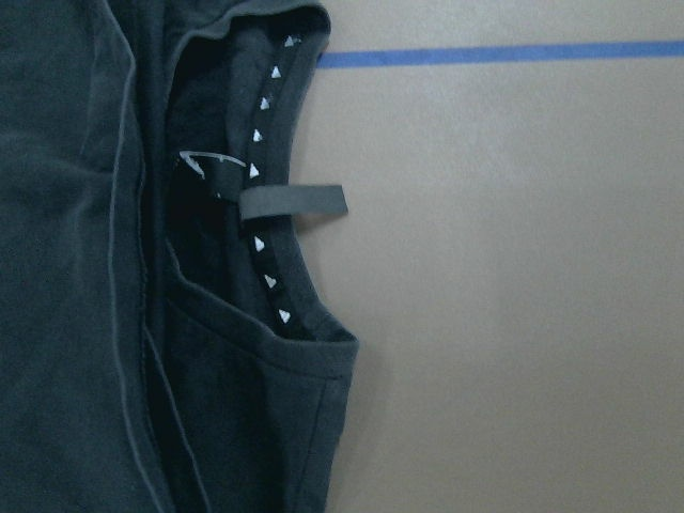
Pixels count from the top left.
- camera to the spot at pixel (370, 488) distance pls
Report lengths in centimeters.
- Judging by eye, the spot at pixel (370, 488) is 22.3 centimetres from the camera.
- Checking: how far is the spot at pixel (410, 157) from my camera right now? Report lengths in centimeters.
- Relative to the camera, the spot at pixel (410, 157) sits at a depth of 26.0 centimetres.
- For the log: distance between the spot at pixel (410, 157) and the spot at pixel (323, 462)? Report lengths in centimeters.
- As the crow flies, the spot at pixel (410, 157) to the spot at pixel (323, 462) is 15.5 centimetres.
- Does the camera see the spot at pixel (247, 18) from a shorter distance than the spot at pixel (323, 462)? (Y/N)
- N
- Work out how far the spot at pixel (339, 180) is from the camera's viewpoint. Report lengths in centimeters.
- The distance from the camera to the spot at pixel (339, 180) is 25.8 centimetres.
